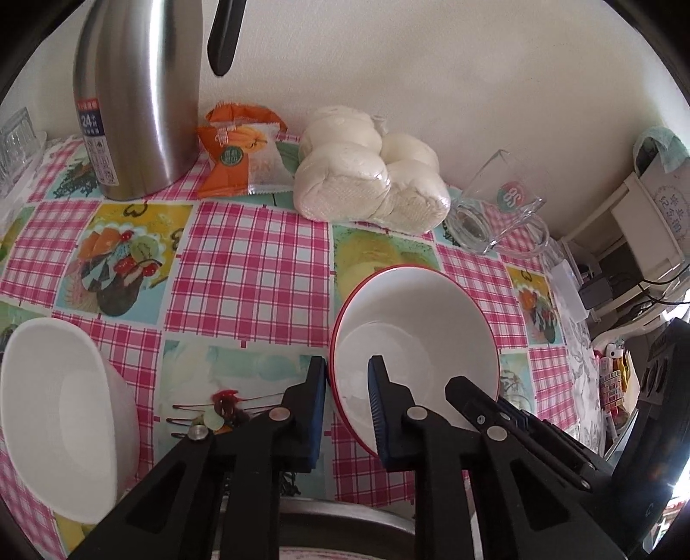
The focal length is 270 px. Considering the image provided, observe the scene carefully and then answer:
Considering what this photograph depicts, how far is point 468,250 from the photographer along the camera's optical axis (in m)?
0.30

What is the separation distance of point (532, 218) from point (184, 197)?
0.36 metres

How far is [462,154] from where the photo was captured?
345 millimetres

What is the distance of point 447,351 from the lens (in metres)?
0.18

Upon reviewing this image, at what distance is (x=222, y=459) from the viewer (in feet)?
0.21

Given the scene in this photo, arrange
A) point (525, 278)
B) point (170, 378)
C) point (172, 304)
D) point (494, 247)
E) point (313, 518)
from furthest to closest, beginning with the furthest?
point (525, 278), point (494, 247), point (172, 304), point (170, 378), point (313, 518)

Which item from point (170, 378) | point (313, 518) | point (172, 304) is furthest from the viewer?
point (172, 304)

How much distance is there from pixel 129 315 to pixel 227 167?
144mm

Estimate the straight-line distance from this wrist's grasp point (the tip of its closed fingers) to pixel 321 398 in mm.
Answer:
33

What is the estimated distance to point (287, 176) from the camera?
223mm

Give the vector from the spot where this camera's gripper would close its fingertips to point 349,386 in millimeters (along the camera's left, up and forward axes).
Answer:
(-4, -26, 40)

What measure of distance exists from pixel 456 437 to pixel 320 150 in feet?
0.68

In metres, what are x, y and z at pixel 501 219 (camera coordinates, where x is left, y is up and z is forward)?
(-0.181, 0.089, 0.257)

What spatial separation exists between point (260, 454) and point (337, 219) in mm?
207

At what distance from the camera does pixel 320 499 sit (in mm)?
95

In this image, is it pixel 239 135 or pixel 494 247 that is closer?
pixel 239 135

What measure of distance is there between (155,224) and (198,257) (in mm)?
60

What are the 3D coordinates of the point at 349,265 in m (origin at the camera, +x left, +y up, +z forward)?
(-0.004, 0.026, 0.225)

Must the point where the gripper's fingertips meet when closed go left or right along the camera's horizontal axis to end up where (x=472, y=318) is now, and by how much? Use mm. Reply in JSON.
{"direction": "right", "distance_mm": 87}

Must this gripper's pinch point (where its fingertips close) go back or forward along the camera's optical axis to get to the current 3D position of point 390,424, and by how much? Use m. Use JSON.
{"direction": "back", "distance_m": 0.052}

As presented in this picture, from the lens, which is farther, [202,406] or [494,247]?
[494,247]

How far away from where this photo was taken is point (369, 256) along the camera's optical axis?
23.6 cm

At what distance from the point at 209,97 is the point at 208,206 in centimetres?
18.6

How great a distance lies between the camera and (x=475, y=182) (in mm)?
255

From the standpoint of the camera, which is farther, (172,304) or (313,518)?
(172,304)

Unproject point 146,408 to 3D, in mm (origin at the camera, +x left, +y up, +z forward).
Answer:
(132, -75, 128)

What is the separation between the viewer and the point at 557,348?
28.8cm
